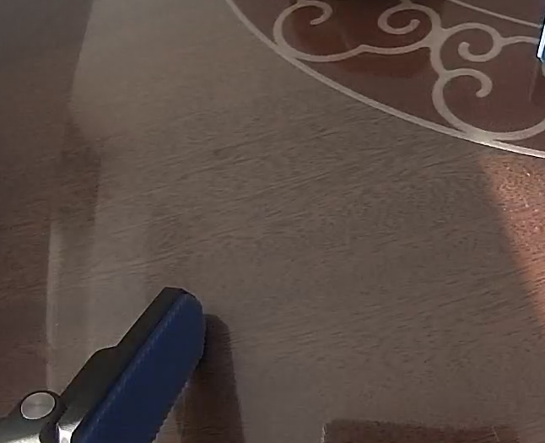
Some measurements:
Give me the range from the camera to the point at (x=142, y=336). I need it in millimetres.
103
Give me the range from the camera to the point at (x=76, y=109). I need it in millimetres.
174
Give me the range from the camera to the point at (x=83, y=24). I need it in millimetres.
198
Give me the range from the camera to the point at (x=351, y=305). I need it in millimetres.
119
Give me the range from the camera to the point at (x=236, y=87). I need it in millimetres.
159
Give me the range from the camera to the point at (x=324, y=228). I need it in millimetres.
130
